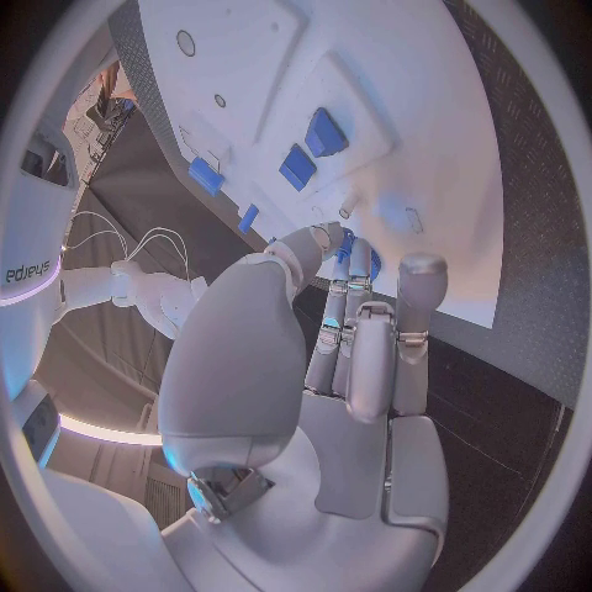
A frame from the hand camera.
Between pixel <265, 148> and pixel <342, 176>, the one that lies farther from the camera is pixel <265, 148>.
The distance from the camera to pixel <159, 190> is 918 millimetres.
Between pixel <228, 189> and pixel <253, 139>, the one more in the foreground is pixel <253, 139>.
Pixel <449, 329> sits 173 millimetres from the camera.
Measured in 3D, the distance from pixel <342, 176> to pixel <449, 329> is 215 millimetres.
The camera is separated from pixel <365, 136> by 68 millimetres.
